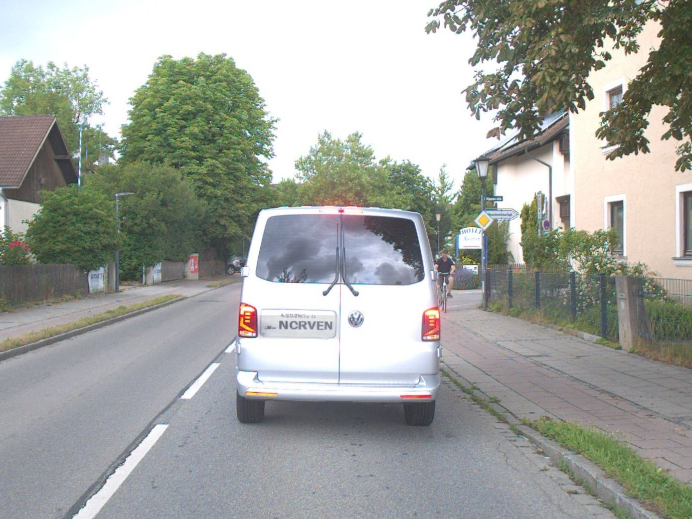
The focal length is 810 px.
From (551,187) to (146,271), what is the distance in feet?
67.8

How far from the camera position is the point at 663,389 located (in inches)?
364

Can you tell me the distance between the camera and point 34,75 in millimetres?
48982

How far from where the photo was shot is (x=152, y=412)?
800cm

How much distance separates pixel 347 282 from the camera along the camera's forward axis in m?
6.85

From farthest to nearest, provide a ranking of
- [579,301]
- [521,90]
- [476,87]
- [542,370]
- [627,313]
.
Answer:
[579,301] > [627,313] > [542,370] > [476,87] > [521,90]

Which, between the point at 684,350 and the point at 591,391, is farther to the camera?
the point at 684,350

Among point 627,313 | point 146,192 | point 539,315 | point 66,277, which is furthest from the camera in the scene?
point 146,192

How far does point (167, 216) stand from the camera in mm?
39496

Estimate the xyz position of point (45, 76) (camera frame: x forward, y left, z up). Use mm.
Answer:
(49654, 18673, 10816)

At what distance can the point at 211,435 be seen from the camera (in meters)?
6.70

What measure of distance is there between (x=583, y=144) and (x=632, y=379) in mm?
14396

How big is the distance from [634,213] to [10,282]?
15809 millimetres

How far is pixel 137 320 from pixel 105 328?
7.19ft

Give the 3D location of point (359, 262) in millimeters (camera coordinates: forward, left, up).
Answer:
(6876, -114, -22)

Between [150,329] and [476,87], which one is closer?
[476,87]

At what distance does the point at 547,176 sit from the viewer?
138 ft

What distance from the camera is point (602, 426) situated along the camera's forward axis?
283 inches

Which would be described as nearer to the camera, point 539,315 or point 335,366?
point 335,366

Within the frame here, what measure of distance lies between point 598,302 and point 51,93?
1610 inches

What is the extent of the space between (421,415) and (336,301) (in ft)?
3.91

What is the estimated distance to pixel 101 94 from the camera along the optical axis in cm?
5222

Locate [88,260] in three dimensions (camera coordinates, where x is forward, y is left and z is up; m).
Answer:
(26.82, 8.64, -0.01)
